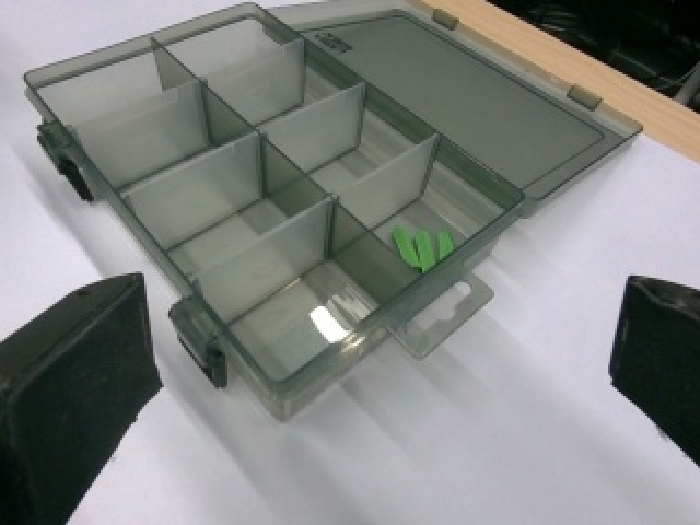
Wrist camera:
[INFO] sensor-to-pixel (x=270, y=372) distance (meters): 0.185
[INFO] distance between pixel (x=169, y=202) and pixel (x=270, y=372) (meters): 0.081
[INFO] pixel (x=228, y=193) camera range (meters): 0.217
[INFO] pixel (x=355, y=375) distance from viewpoint (meters): 0.187
[INFO] measured depth of pixel (x=539, y=364) (meters): 0.198
[INFO] camera depth of pixel (x=88, y=462) (meters): 0.068
